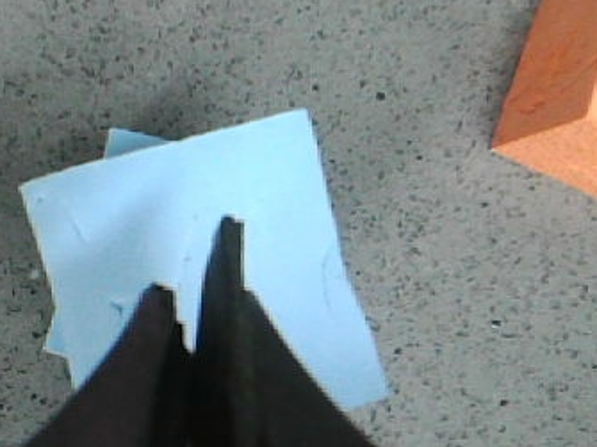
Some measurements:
### Which has the larger depth value, the point at (483, 232) or the point at (261, 243)? Tell me briefly.
the point at (483, 232)

### depth of the point at (89, 138)
(in cm) Tell me briefly.
Close to 28.1cm.

### Depth-wise, the point at (528, 282) or the point at (207, 415): which comes first? Tell me briefly.
The point at (207, 415) is nearer the lens.

### How far would I have to move to get from the point at (188, 104) to the point at (483, 232) in a straight line, in cm? Tell me briefly.
11.1cm or so.

### Is the point at (100, 168) further away from the camera than the point at (188, 104)? Return a boolean.
false

### Tell me the distance between the point at (528, 282) and the point at (100, 168). (in cm) Tell me briefly.
My estimate is 19.0cm.

